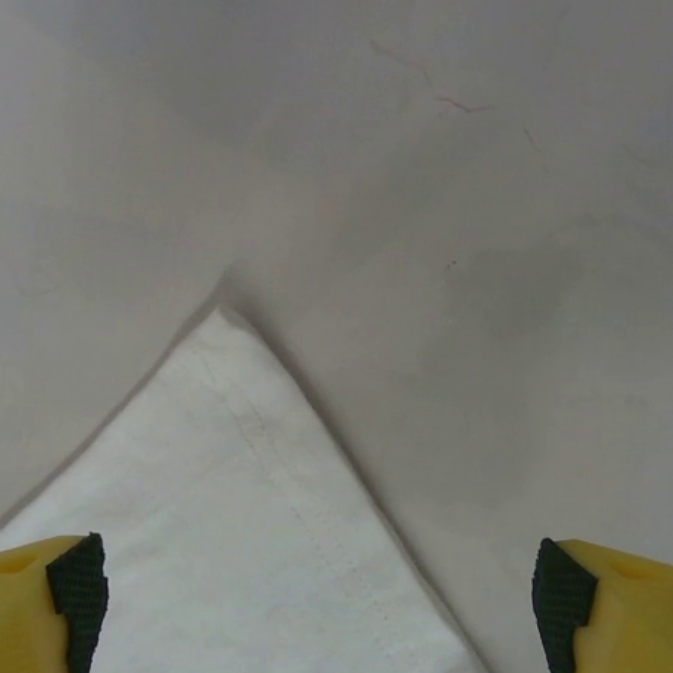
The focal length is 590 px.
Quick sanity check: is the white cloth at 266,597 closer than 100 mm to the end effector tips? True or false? True.
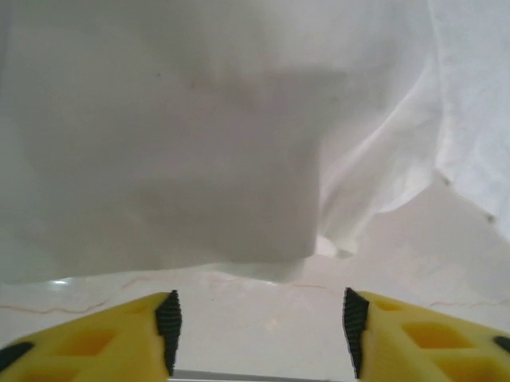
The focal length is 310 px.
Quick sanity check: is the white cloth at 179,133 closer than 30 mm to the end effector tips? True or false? False.
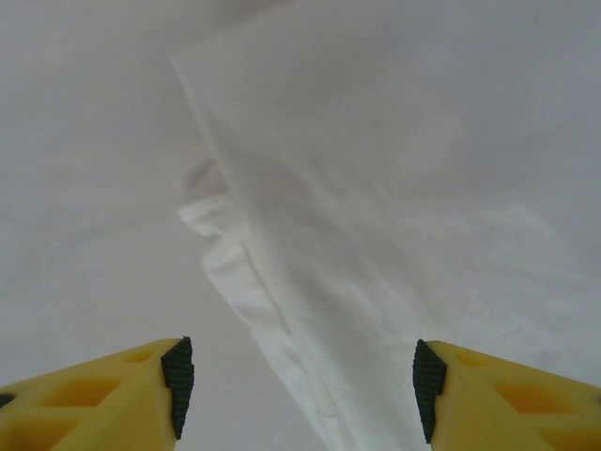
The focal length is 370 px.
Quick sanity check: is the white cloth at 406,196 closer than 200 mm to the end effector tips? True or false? True.
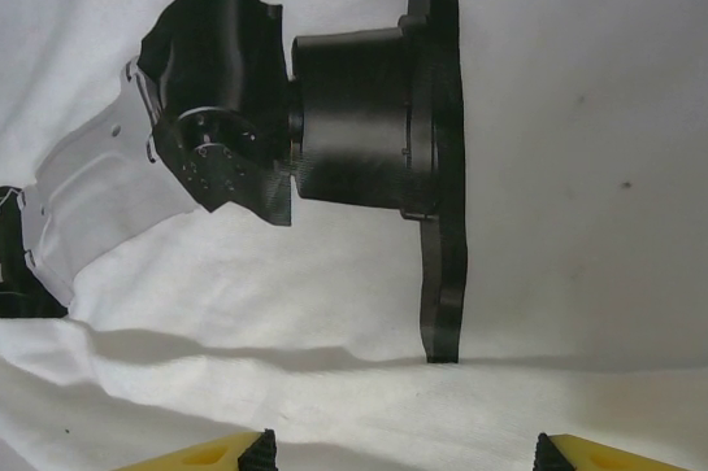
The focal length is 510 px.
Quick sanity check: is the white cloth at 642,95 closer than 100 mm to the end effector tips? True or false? True.
